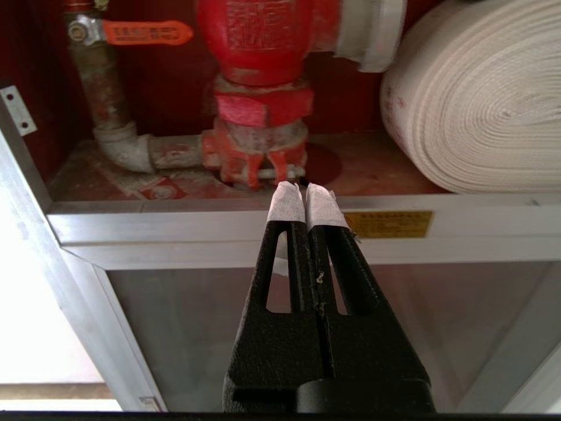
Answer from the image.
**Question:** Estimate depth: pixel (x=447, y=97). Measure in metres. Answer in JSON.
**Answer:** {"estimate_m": 0.321}

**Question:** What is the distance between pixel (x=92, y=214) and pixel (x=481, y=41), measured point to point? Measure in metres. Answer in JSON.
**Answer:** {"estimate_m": 0.363}

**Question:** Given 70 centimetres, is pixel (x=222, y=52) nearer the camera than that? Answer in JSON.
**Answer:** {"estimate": true}

